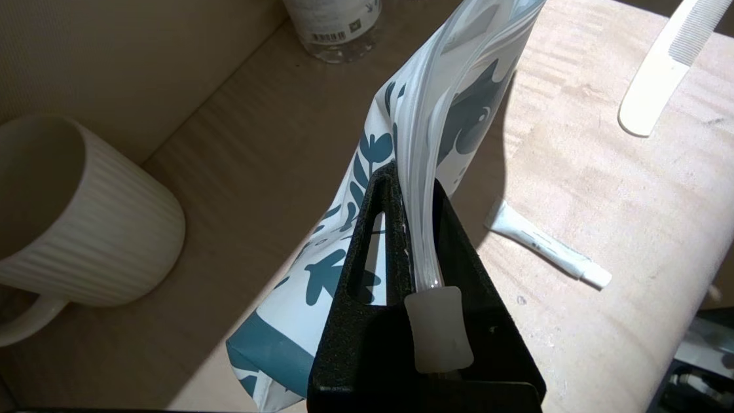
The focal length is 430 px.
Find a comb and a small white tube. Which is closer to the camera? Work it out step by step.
Comb: pixel (681, 47), depth ≈ 28.4 cm
Small white tube: pixel (547, 248), depth ≈ 23.6 cm
Depths: 23.6 < 28.4
Closer: small white tube
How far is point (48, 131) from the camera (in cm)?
23.6
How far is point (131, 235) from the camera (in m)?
0.239
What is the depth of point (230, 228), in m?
0.289
